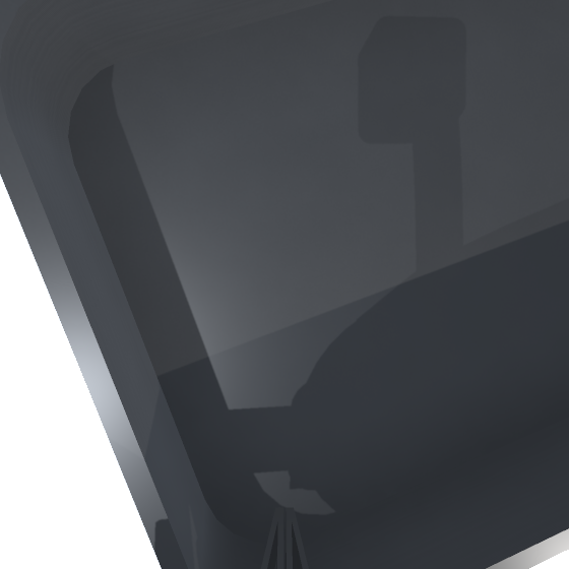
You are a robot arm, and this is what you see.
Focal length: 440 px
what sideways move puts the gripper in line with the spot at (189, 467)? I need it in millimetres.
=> 35 millimetres to the left.
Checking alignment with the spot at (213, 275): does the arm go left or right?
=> Left.
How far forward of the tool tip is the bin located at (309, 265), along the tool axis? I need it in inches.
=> 1.4 inches.
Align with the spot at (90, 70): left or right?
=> Left.
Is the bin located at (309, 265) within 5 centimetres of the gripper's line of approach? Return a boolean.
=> False
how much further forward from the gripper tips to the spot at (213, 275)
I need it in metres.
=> 0.030 metres.
